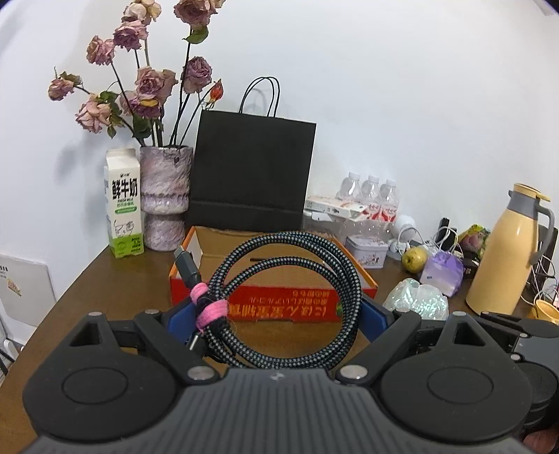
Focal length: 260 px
What is the depth value of point column 239, row 328 in millimeters? No need to be exact.
About 374 mm.
i need the depth for point column 89, row 65
Answer in millimeters. No need to be exact.
About 469 mm.
For this image, is the camera closer to point column 266, row 328 or not, when compared with the open orange box near column 217, row 251? (yes/no)
Yes.
So how far away from us is the pink strap in this picture in millimeters? No need to be exact.
About 122 mm.
Depth of the brown worktop near column 105, row 279 from the viewer in millimeters? No need to be exact.
About 415 mm.
